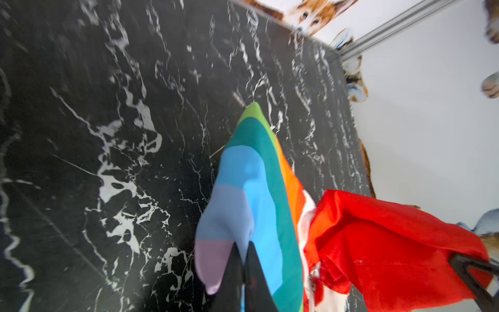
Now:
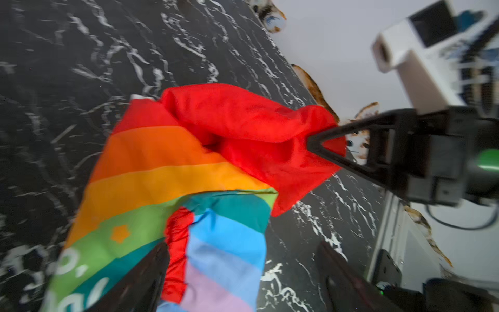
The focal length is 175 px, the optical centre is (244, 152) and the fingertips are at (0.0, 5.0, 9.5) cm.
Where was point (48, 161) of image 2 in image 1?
[204, 173]
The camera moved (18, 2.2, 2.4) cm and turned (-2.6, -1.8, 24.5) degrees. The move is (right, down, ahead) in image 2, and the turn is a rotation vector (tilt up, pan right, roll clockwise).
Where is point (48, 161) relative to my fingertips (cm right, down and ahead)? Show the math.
Same point in image 1: (204, 173)
Lens distortion: small
Without the rotation = (204, 173) rotated by (2.6, 1.8, -24.5) degrees = (220, 178)
Parallax in x = 220 - 48 = 172 px
Pixels from centre = 220 - 244 = -24 px
Depth = (focal length * move right - pixels from centre * move ahead) / parallax = (175 * 18 - (-24) * 2.4) / 172 = (3150 - (-57.6)) / 172 = 3207.6 / 172 = 18.6 cm
Right of the camera ~ -21.0 cm
Down from the camera ~ 0.9 cm
From the fingertips = (right, down, depth) - fingertips = (-21.0, 0.9, 18.6) - (0.0, 5.0, 9.5) = (-21.0, -4.1, 9.1) cm
Between the fingers? no
